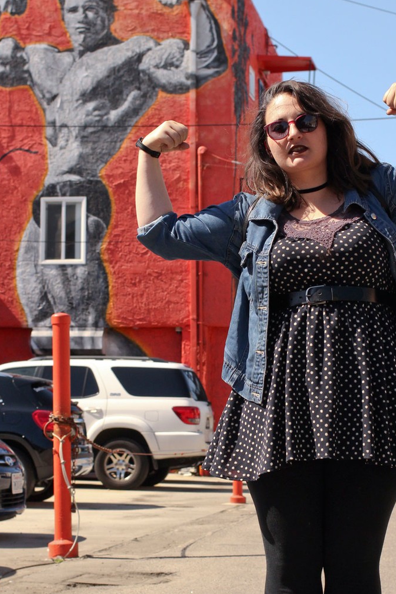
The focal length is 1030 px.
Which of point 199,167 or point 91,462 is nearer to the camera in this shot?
point 91,462

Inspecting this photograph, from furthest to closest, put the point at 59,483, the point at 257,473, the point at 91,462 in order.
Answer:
the point at 91,462 → the point at 59,483 → the point at 257,473

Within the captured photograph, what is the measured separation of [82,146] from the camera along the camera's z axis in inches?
917

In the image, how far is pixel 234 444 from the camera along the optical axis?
9.84ft

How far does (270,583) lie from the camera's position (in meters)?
2.89

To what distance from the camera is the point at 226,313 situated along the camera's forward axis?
74.1ft

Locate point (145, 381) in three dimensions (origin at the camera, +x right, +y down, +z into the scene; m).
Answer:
(-0.79, 1.27, 15.52)

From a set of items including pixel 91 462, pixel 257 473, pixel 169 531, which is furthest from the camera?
pixel 91 462

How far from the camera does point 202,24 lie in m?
23.2

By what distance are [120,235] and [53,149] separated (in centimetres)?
253

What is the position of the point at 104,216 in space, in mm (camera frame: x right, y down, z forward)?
(-2096, -1785, 23088)

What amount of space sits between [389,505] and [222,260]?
883mm

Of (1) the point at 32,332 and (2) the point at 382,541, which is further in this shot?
(1) the point at 32,332

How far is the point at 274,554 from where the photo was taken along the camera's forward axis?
9.40 feet

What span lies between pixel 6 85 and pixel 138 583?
18.9 meters

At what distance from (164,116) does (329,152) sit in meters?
20.4

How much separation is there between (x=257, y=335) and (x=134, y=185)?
20093 mm

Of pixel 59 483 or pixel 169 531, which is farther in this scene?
pixel 169 531

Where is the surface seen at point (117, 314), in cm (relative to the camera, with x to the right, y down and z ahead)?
(-177, 39, 2273)

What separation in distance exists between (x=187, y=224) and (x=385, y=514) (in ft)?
3.40

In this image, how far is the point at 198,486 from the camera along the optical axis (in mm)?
17097

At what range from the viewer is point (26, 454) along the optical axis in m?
11.7

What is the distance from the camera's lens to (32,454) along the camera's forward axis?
11.6m
